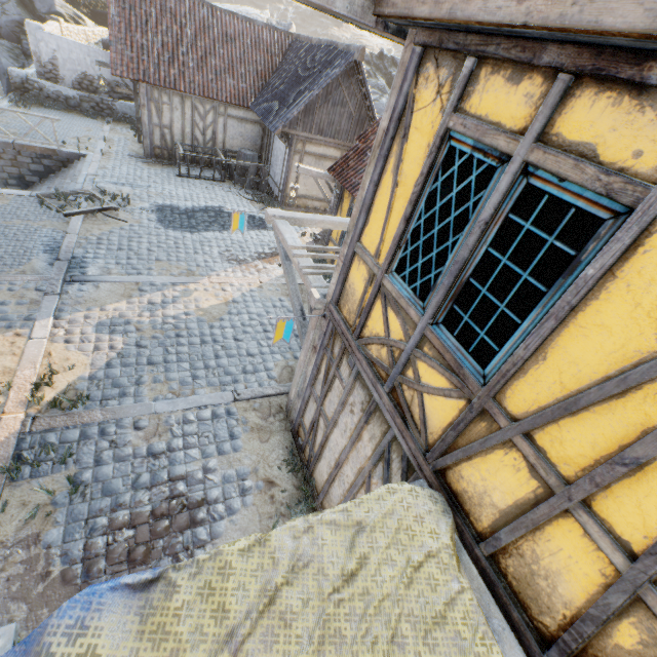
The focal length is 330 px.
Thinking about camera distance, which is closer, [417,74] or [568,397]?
[568,397]

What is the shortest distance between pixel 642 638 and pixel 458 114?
3293 millimetres

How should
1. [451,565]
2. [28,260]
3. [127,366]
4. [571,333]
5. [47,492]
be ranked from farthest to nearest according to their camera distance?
[28,260] > [127,366] > [47,492] > [451,565] > [571,333]

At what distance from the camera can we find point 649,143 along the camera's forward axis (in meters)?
1.51

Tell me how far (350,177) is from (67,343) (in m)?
7.96

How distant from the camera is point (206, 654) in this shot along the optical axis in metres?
1.65

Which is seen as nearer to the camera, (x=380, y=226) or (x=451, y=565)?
(x=451, y=565)

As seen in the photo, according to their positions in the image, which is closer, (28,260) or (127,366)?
(127,366)

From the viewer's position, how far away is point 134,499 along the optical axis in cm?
479

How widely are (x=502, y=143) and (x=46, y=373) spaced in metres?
7.53

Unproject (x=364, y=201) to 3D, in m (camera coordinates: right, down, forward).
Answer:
(0.40, -1.38, 3.57)

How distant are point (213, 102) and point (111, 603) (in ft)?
57.9

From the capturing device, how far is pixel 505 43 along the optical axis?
2053 millimetres

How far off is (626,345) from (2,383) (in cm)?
807

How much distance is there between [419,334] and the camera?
2.91m

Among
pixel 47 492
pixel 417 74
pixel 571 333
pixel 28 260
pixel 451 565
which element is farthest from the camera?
pixel 28 260

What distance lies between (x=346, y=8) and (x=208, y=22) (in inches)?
661

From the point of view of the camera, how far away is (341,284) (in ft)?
13.6

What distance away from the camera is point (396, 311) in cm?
321

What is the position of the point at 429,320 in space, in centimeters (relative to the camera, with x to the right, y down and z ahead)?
(86, -7, 279)

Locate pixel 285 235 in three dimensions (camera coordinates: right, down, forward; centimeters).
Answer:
(-80, -174, 615)

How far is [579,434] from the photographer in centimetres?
183

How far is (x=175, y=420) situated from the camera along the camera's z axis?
19.2 feet
